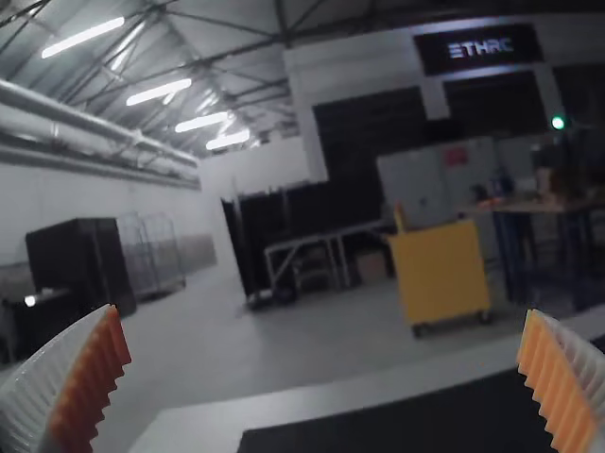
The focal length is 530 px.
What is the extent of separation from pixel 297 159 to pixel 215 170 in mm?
1345

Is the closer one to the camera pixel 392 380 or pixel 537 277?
pixel 392 380

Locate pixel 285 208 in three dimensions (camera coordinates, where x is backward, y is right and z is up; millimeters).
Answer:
(-6513, -511, 347)

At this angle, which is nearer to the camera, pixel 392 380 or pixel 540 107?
pixel 392 380

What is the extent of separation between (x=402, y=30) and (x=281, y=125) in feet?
8.392

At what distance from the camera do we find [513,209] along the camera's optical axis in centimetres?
378.5

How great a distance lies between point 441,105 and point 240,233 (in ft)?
10.080

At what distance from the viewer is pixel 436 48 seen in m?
5.610

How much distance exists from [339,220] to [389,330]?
82.04 inches

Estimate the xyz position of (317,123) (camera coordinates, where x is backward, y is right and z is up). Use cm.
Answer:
(-621.2, -10.7, 136.5)

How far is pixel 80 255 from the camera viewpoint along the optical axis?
533.1 centimetres

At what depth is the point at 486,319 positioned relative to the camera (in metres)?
4.001

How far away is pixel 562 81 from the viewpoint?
5.121m

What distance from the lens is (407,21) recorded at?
5.618 metres

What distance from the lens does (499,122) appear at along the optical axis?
216.41 inches

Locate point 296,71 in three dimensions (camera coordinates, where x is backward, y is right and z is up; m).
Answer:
(-6.144, -0.365, 2.026)

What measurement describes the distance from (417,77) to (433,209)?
154.7 cm

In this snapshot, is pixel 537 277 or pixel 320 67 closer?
pixel 537 277

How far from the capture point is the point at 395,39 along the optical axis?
5.762 m

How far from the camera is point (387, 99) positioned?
5.921 m

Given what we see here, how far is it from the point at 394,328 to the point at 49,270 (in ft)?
12.891

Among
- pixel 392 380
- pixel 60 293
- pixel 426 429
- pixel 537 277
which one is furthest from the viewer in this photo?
pixel 60 293

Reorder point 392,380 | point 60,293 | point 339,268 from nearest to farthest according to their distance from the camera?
point 392,380 < point 60,293 < point 339,268
